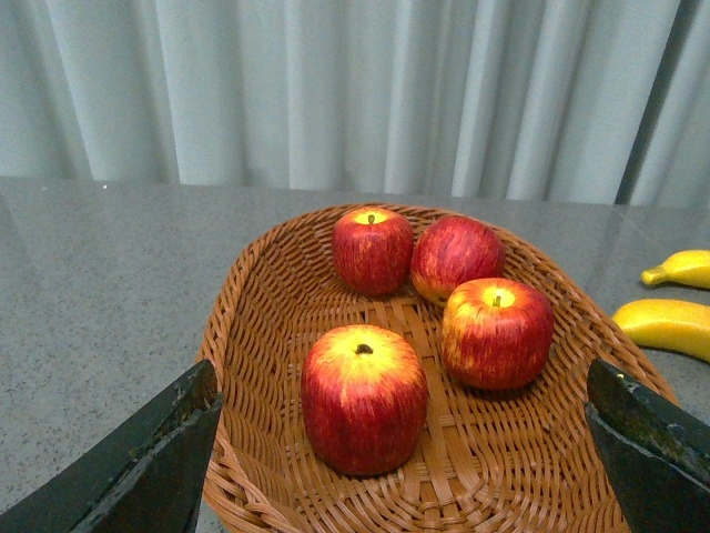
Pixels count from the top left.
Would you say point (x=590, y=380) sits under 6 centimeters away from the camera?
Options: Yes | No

No

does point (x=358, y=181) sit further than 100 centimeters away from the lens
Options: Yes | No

No

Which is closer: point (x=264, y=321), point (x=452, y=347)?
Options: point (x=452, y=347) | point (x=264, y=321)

point (x=452, y=347)

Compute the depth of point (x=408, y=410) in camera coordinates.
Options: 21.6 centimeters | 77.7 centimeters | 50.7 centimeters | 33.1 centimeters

21.6 centimeters

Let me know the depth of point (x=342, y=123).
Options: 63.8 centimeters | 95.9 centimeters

63.8 centimeters

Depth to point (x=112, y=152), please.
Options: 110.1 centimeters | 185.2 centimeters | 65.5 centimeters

65.5 centimeters

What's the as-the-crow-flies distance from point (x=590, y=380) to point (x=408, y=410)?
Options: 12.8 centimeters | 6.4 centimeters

12.8 centimeters

